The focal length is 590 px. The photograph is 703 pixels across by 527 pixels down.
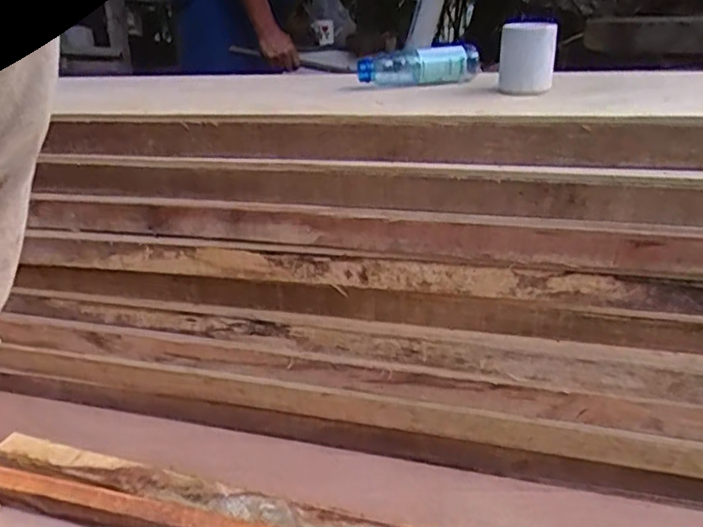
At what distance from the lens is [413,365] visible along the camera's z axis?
38.85 inches

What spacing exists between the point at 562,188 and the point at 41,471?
0.940m

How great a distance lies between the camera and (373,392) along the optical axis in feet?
3.375

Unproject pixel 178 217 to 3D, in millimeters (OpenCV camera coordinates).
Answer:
(-288, -76, 983)

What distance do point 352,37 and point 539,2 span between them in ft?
3.055

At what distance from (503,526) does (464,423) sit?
0.168 m

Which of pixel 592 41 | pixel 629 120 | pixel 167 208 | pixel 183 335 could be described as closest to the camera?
pixel 629 120

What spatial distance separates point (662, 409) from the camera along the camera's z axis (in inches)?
35.32

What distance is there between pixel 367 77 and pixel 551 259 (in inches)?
18.01

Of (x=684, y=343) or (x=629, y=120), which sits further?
(x=684, y=343)

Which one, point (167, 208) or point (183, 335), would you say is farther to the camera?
point (183, 335)

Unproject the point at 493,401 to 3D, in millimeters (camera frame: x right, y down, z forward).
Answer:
(233, 226, 970)

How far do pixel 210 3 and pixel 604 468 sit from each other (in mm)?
1529

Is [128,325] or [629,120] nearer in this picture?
[629,120]

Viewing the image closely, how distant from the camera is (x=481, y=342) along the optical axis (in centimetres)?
94.0

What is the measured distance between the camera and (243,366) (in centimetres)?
109.3

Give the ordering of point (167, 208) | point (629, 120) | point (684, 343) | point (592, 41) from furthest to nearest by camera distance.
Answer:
point (592, 41) > point (167, 208) > point (684, 343) > point (629, 120)

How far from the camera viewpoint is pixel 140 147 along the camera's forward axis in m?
0.947

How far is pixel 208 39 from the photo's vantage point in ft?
5.646

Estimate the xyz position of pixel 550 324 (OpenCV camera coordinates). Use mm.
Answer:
(305, 94, 906)

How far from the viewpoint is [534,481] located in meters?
1.006

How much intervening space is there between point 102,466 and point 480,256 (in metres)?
0.732

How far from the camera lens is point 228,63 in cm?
171.9
